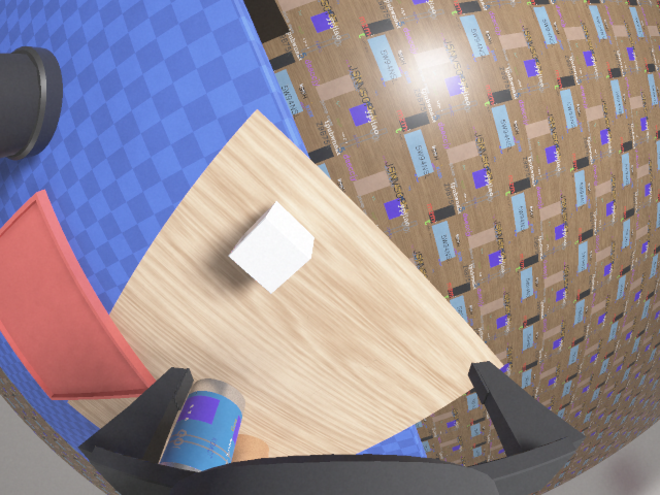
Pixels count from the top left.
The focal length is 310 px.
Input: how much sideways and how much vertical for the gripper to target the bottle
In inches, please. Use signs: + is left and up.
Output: 3.7, -4.6
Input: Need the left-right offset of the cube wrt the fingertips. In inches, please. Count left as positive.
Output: 1.1
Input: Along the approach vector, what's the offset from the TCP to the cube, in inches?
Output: 2.8
